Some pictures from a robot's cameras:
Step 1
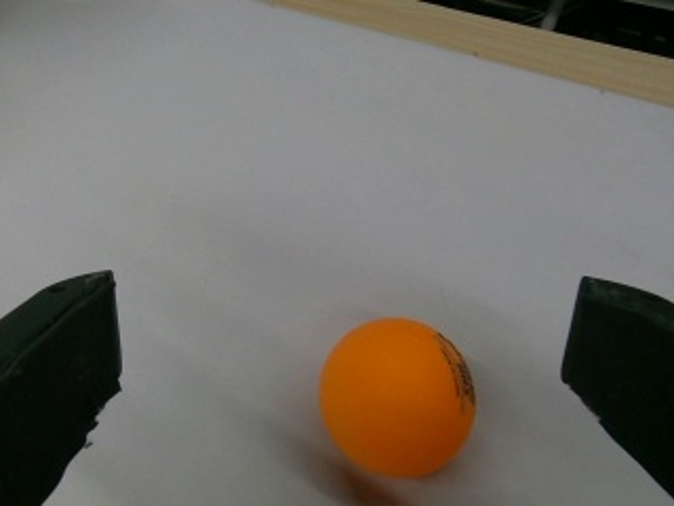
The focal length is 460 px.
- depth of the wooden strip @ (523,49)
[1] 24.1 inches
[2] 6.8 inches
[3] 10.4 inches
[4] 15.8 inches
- [3]
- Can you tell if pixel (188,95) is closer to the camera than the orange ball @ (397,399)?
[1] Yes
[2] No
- [2]
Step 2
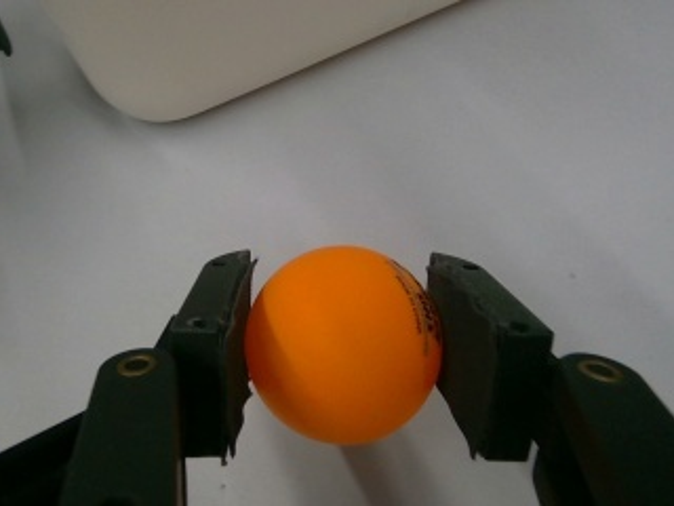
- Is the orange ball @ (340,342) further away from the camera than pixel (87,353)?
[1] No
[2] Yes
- [1]
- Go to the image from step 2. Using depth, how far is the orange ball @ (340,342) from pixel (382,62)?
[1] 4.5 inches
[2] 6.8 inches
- [2]
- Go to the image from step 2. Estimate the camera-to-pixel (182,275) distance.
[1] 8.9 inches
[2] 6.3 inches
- [2]
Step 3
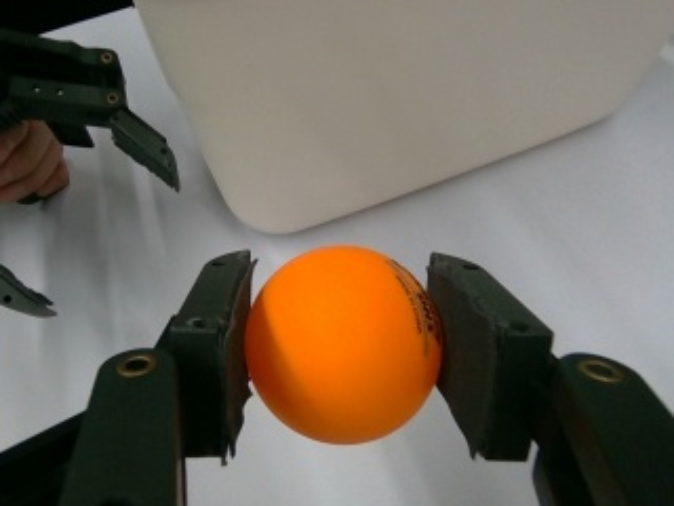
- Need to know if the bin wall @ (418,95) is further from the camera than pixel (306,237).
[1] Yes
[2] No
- [2]
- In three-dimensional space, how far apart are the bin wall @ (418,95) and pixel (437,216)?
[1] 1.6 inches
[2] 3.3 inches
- [2]
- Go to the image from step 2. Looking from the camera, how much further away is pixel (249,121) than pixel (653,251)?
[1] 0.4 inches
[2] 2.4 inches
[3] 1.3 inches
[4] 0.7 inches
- [3]
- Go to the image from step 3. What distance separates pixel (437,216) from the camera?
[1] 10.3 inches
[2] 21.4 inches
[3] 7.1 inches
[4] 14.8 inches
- [1]
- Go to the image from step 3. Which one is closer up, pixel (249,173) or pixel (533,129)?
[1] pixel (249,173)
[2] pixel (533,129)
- [1]
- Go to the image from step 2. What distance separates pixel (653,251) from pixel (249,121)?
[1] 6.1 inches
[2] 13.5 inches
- [1]
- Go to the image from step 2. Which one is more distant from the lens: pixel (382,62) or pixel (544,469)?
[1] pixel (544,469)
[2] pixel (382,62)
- [2]
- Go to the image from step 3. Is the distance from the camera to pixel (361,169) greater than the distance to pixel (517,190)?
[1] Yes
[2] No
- [2]
